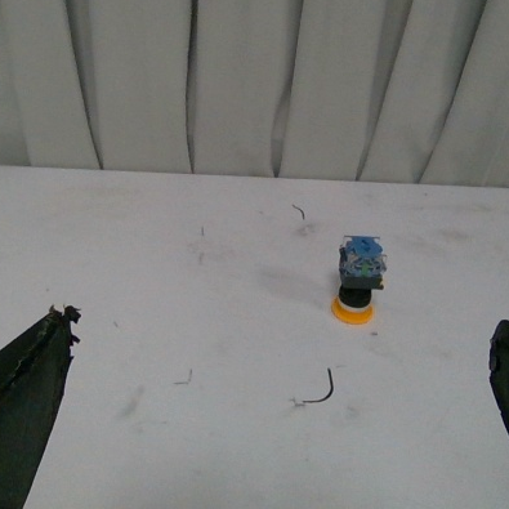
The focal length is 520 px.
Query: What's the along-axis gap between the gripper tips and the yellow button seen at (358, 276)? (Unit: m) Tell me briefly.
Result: 0.280 m along the approach axis.
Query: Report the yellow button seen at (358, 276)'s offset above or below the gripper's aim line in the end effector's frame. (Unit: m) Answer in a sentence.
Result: Shift 0.207 m down.
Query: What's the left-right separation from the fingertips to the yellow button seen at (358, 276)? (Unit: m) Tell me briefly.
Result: Maybe 0.105 m to the right.
